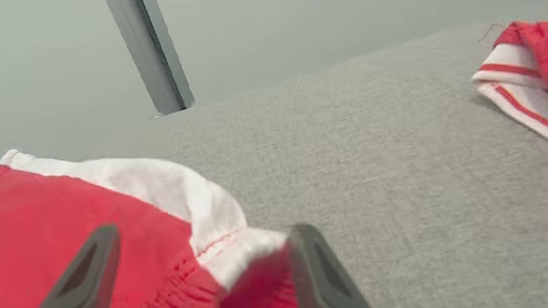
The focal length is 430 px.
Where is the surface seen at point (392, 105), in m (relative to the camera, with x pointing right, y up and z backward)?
(0.064, 0.026, -0.259)

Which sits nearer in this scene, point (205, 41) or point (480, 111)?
point (480, 111)

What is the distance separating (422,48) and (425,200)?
0.185 meters

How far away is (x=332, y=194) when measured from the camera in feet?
0.658

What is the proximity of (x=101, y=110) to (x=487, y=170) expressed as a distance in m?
0.631

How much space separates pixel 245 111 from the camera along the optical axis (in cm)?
31.7

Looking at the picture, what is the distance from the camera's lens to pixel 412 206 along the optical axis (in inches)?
7.18

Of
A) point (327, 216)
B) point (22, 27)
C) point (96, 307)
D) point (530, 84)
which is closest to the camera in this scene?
point (96, 307)

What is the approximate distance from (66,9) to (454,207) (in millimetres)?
616

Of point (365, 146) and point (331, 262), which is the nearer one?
point (331, 262)

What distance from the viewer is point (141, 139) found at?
0.327 m

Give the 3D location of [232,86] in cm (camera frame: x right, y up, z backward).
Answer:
(-6.9, 10.6, -68.4)

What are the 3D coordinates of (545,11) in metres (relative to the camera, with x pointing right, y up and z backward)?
(0.184, 0.097, -0.339)

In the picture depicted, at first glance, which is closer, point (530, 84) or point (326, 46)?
point (530, 84)

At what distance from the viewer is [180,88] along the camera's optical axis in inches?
27.10

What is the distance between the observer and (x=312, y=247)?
94 millimetres

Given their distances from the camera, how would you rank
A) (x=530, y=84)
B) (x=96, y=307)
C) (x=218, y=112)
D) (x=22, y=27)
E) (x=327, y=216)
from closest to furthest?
(x=96, y=307) < (x=327, y=216) < (x=530, y=84) < (x=218, y=112) < (x=22, y=27)

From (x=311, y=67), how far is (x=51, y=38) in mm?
397

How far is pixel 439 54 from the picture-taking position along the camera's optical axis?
312 millimetres

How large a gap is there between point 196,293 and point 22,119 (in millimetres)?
726

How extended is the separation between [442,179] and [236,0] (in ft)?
1.638

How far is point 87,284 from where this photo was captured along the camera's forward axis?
78 mm

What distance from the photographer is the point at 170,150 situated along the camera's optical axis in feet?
0.945
